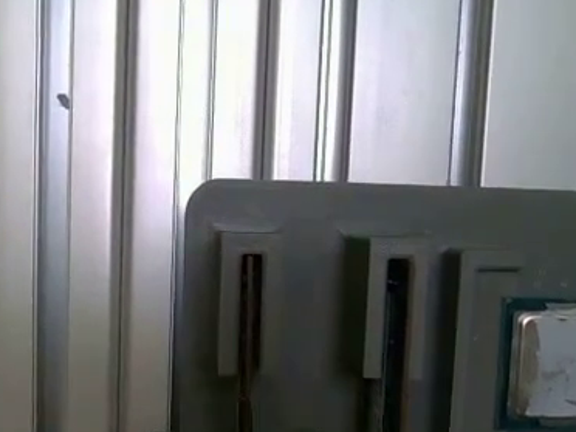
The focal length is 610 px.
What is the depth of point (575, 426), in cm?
17.1
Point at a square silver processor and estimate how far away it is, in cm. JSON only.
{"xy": [570, 347], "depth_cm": 16.2}
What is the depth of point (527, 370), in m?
0.163
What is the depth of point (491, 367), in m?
0.166
